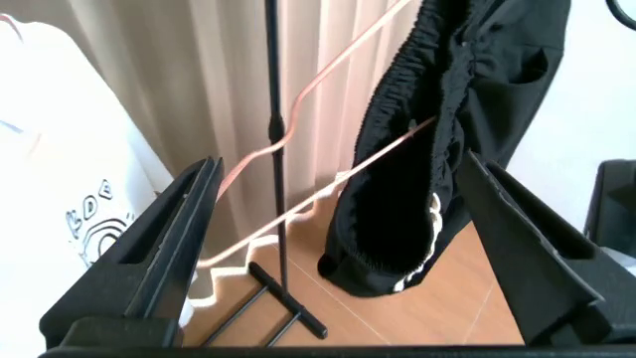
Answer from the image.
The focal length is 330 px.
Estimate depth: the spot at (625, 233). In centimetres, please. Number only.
41.7

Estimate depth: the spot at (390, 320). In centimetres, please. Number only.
123.3

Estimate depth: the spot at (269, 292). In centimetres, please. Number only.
131.1

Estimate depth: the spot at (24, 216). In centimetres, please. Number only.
31.6

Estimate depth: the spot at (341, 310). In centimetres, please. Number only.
126.6

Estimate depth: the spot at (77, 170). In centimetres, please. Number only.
42.9

